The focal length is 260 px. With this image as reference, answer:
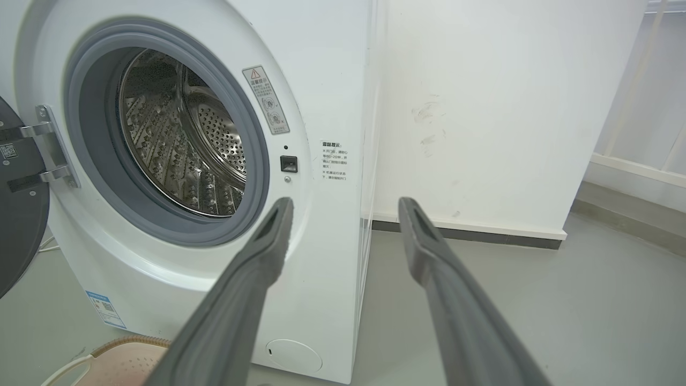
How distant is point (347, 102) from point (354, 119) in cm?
1.9

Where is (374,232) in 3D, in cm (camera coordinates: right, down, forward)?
(13.3, 17.0, 104.0)

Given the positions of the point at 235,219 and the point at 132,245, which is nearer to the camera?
the point at 235,219

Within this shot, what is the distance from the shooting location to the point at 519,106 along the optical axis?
773 millimetres

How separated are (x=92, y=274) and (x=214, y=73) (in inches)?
20.76

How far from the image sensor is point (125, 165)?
1.612 feet

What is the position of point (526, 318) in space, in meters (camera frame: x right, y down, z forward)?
(0.494, 0.344, 0.683)

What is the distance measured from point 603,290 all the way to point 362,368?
77.5 cm

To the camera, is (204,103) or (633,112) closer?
(204,103)

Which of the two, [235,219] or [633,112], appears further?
[633,112]

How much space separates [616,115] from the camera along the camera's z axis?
1121 mm

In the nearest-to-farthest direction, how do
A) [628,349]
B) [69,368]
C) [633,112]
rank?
1. [69,368]
2. [628,349]
3. [633,112]

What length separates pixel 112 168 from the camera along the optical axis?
1.507 ft

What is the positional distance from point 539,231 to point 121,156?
120.8 centimetres

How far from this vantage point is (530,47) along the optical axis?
27.77 inches

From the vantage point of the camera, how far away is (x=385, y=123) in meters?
0.88

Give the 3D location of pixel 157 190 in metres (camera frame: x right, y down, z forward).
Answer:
(-0.375, 0.001, 0.533)

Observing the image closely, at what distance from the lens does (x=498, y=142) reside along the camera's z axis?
82.9 centimetres

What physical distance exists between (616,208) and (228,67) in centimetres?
155.3

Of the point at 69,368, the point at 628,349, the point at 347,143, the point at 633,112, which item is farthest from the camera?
the point at 633,112

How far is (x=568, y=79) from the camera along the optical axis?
2.349 ft

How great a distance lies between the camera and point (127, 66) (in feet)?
1.38

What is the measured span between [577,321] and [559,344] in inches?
4.46
